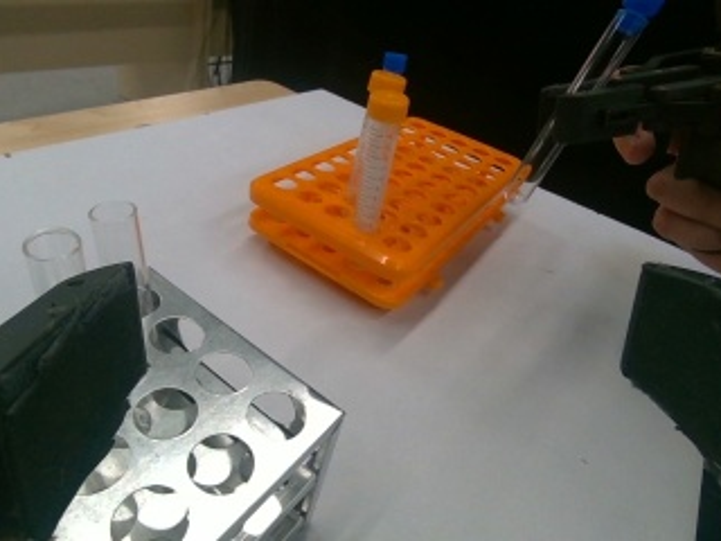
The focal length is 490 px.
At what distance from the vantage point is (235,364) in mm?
258

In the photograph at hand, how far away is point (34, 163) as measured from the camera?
0.365 m

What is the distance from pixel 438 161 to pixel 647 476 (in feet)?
0.868

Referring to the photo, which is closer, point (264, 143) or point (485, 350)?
point (485, 350)

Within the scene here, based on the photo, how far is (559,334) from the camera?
0.342 metres

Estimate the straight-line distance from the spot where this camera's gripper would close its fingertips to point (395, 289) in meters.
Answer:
0.194

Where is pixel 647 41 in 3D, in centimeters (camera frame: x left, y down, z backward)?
(-52.4, -41.9, -92.2)

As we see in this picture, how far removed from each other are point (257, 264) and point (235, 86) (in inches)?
16.48

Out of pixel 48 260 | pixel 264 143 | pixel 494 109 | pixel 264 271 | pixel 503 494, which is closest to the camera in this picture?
pixel 48 260

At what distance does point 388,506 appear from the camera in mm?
217

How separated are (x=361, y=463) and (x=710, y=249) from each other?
23.8 centimetres

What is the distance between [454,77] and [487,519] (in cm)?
112.0

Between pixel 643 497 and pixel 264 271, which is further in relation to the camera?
pixel 264 271

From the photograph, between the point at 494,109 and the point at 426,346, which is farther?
the point at 494,109

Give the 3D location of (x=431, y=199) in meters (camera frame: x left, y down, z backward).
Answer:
(-0.050, -0.051, -0.354)

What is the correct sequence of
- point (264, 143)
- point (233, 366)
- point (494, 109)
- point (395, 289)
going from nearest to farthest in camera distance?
point (233, 366)
point (395, 289)
point (264, 143)
point (494, 109)

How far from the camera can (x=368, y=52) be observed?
4.281ft

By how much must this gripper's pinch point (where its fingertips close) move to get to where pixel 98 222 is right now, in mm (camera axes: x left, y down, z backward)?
(87, -18, -39)

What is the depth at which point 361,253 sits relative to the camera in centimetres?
28.7

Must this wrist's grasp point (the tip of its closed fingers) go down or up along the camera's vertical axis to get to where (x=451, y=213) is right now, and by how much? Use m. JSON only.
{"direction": "up", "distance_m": 0.043}

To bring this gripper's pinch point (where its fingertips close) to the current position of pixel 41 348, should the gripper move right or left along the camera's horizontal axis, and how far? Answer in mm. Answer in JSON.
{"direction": "left", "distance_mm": 44}

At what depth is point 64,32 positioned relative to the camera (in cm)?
142.5

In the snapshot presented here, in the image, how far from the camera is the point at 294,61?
1.443 meters

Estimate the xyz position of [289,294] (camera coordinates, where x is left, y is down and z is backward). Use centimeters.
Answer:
(4.6, 1.5, -31.4)

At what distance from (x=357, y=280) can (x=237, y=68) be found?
4.407 feet

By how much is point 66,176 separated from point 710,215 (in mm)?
425

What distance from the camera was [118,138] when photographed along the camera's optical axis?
16.69 inches
